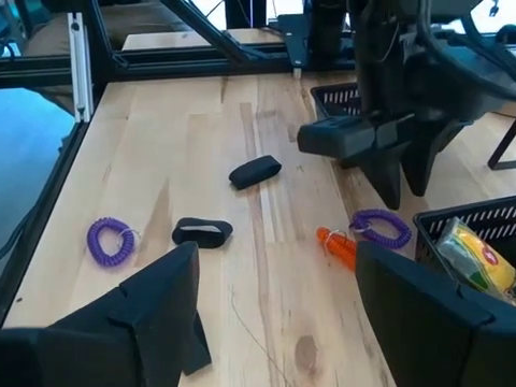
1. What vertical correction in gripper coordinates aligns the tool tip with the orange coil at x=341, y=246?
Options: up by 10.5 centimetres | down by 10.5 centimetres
down by 10.5 centimetres
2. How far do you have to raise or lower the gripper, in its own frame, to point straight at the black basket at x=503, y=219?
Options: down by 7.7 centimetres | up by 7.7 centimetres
down by 7.7 centimetres
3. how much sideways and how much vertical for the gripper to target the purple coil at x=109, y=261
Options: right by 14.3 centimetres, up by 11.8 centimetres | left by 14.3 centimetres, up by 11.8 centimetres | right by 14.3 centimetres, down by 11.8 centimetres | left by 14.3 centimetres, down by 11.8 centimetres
left by 14.3 centimetres, down by 11.8 centimetres
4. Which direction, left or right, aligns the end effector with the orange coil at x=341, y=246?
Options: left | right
right
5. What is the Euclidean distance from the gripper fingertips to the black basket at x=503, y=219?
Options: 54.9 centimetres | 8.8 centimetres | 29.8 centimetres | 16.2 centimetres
29.8 centimetres
